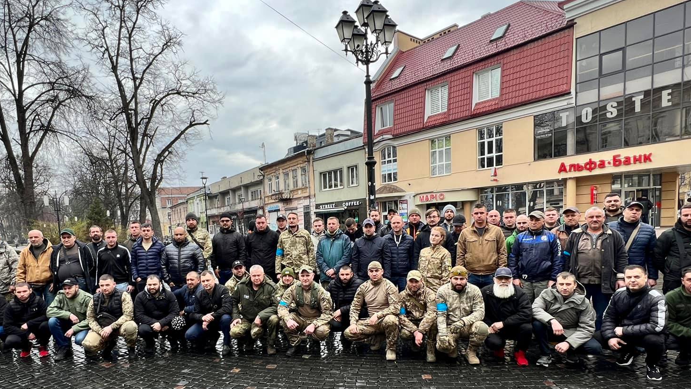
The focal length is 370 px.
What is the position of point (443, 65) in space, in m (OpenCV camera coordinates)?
(5.49, -7.53, 23.31)

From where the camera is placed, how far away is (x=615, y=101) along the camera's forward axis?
18.0 m

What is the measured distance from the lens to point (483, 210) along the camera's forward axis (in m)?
6.32

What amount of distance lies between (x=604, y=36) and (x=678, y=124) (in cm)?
470

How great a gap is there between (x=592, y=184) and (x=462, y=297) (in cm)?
1644

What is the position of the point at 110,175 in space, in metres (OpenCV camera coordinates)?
(-22.21, -1.74, 31.88)

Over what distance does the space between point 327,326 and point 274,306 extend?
0.97 meters

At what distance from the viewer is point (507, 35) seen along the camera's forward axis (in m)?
21.1

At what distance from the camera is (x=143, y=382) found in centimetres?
425

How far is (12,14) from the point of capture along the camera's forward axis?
13505mm

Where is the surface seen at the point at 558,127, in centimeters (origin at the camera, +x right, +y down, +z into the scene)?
(972, -303, 1919)

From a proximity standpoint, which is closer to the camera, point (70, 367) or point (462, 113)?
point (70, 367)

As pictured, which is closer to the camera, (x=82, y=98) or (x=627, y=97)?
(x=82, y=98)

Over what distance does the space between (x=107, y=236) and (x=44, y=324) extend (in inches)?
68.9

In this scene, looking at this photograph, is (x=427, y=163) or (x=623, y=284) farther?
(x=427, y=163)

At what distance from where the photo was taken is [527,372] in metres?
4.78

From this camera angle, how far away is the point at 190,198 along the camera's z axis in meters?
67.5

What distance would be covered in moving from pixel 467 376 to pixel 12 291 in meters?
7.39

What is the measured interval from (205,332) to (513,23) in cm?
2249

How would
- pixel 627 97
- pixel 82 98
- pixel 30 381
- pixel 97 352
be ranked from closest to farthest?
1. pixel 30 381
2. pixel 97 352
3. pixel 82 98
4. pixel 627 97

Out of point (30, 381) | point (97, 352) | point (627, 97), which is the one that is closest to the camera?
point (30, 381)

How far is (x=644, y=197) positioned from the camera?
648 inches

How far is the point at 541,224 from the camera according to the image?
6064 millimetres
